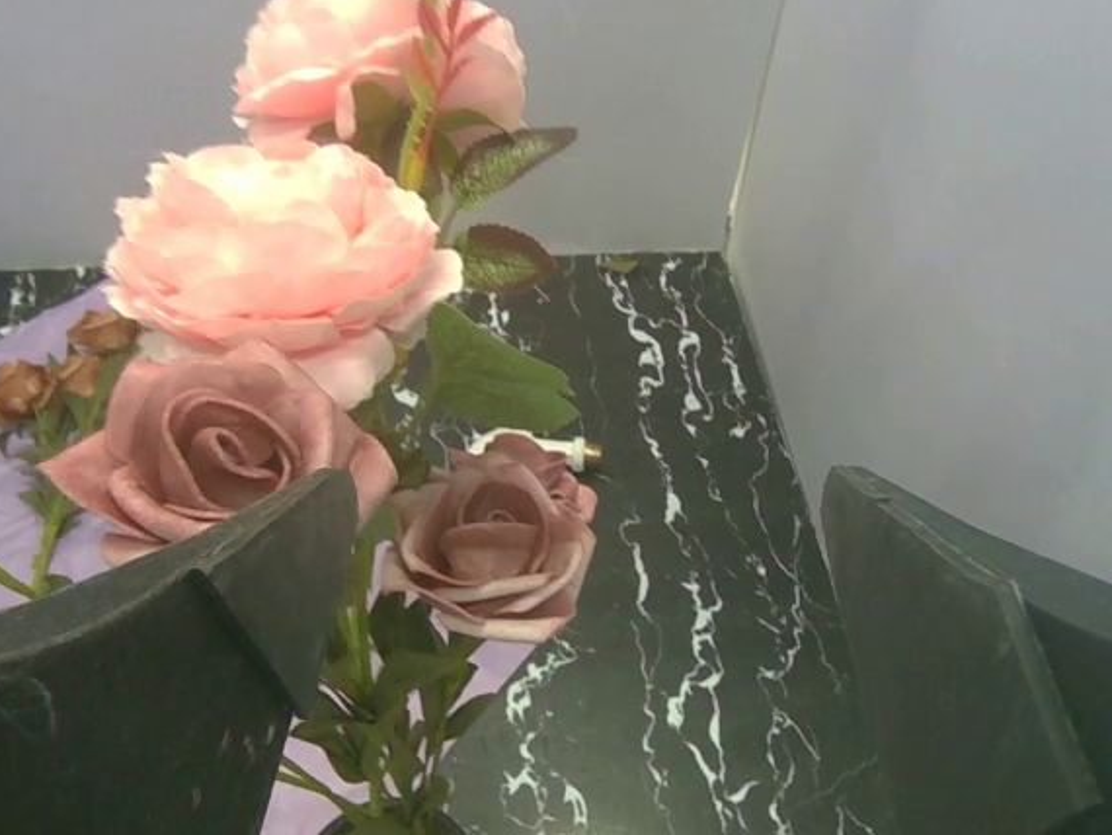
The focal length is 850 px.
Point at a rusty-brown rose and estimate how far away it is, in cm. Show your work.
Position in the image: (490, 551)
Edge pixels: (401, 522), (591, 551)
Size in pixels = √((591 − 401)² + (551 − 522)²) = 192 px
Real size ≈ 4.9 cm
Depth = focal length × real size / size in pixels = 850 × 4.9 / 192 = 21.7 cm
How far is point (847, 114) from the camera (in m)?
0.573
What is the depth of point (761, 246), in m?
0.774
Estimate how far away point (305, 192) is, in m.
0.180
